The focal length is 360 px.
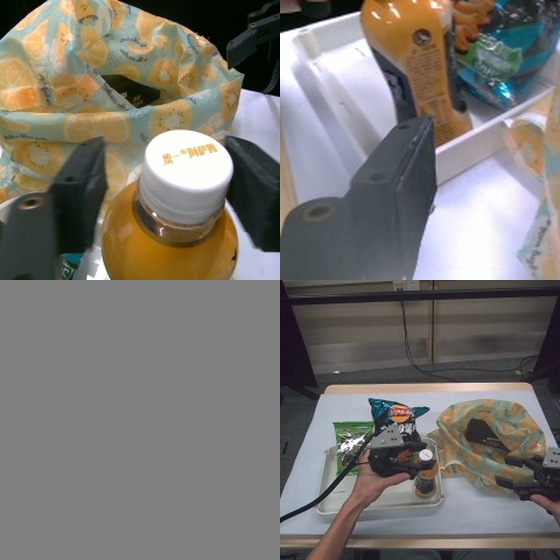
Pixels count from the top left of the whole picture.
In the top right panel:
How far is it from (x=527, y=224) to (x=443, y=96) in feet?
0.345

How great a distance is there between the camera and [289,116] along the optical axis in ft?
1.357

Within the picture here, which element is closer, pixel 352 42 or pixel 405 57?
pixel 405 57

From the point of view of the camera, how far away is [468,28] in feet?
1.044

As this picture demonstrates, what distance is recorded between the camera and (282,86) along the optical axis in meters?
0.469

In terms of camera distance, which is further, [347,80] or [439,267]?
[347,80]

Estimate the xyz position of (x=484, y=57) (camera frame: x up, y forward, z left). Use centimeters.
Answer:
(7.1, 30.3, -5.5)

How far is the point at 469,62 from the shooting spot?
31.7 cm

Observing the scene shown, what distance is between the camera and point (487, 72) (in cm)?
30.3

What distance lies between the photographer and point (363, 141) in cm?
34.6

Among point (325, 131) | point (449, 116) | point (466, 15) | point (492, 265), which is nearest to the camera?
point (492, 265)

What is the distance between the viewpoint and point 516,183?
0.868 ft

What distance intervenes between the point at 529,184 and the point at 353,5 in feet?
3.026

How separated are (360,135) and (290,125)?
8.7cm

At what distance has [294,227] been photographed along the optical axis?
6.8cm

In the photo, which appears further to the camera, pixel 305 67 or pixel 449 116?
pixel 305 67

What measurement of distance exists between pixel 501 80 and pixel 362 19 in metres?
0.128

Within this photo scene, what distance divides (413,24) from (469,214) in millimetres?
133

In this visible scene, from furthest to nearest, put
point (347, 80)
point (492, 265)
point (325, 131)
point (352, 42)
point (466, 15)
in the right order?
point (352, 42) > point (347, 80) > point (325, 131) > point (466, 15) > point (492, 265)

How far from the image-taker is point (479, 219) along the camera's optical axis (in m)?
0.250

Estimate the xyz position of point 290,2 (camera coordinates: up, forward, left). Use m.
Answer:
(0.115, 0.322, 0.104)

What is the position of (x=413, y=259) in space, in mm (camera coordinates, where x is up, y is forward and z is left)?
(-26, 84, 1)

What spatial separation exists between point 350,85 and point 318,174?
0.138 metres
